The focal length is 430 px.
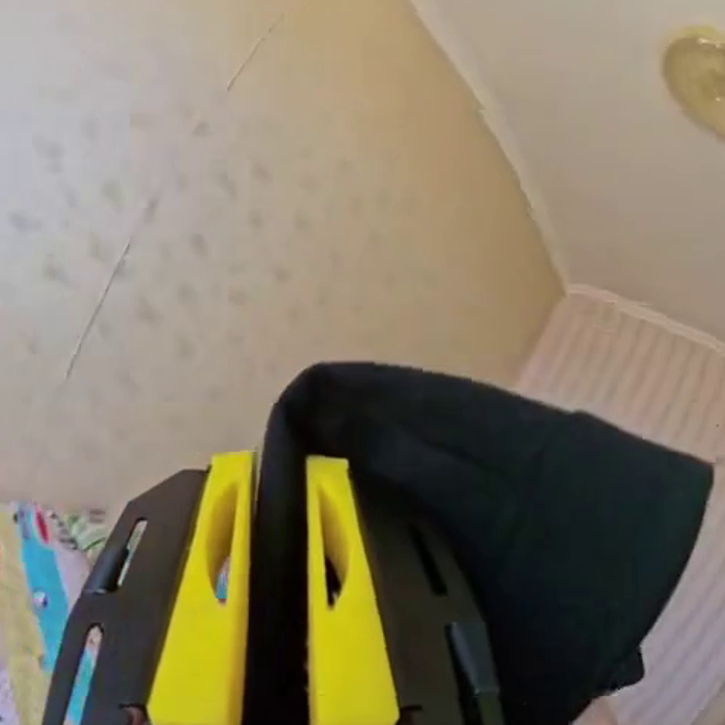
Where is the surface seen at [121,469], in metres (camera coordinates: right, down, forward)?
(-0.774, 0.320, 1.211)

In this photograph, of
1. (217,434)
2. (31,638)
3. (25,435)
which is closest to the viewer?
(31,638)

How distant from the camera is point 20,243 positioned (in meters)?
0.87

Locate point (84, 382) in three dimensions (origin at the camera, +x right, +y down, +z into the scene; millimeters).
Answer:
(-788, 24, 1074)

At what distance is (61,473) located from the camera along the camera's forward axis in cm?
108.0

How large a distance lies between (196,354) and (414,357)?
97.8 cm

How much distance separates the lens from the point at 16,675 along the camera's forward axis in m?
0.49

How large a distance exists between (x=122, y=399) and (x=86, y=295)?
336 mm

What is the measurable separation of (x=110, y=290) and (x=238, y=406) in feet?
1.93

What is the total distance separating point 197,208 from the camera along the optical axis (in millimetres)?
1170

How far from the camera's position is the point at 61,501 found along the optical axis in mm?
1095

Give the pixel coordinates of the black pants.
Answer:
(521, 513)

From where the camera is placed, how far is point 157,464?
4.247 feet

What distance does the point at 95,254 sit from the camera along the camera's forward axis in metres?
1.01

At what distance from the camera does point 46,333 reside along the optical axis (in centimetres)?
97.2

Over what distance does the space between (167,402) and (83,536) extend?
1.629 ft

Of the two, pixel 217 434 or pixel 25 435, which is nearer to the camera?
pixel 25 435
